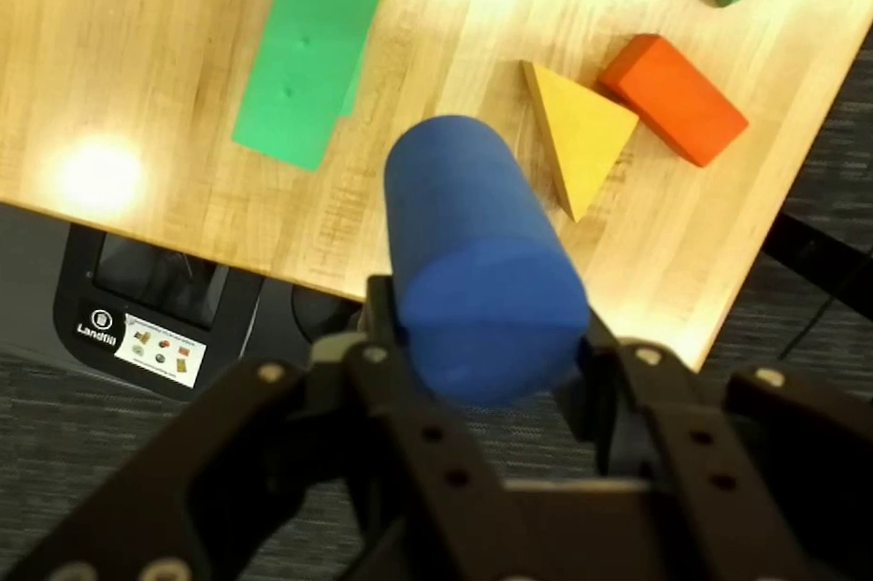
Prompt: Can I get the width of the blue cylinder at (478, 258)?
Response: 3.6 centimetres

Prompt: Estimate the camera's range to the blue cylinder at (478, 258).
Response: 13.9 centimetres

